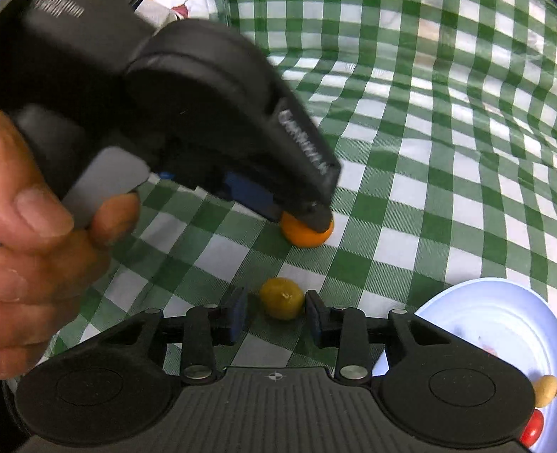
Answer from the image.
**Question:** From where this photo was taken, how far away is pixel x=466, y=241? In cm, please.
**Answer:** Estimated at 18.2 centimeters.

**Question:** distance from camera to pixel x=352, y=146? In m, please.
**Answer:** About 0.251 meters from the camera.

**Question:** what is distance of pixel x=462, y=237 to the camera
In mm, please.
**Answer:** Roughly 185 millimeters.

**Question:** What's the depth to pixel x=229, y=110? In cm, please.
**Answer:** It's about 6.1 centimeters away.

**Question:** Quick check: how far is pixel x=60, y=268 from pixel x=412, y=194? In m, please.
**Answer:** Straight line: 0.247 meters.

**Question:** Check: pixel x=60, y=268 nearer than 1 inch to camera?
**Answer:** No

